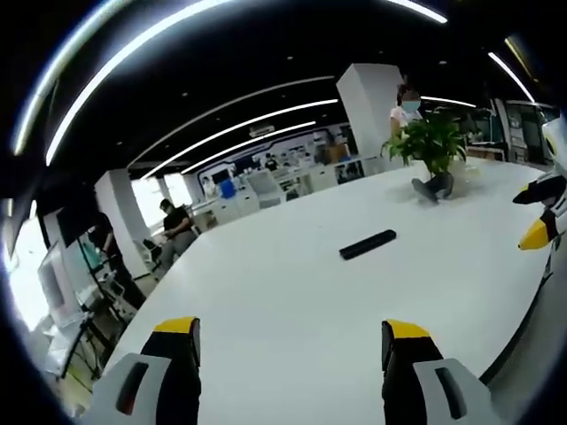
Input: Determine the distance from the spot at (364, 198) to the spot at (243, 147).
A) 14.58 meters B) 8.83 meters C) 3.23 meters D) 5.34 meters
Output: D
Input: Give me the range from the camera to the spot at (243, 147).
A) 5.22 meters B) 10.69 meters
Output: A
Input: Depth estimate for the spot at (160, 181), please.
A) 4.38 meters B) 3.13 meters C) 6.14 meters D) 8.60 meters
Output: A
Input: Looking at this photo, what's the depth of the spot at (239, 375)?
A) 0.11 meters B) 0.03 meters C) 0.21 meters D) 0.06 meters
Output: C
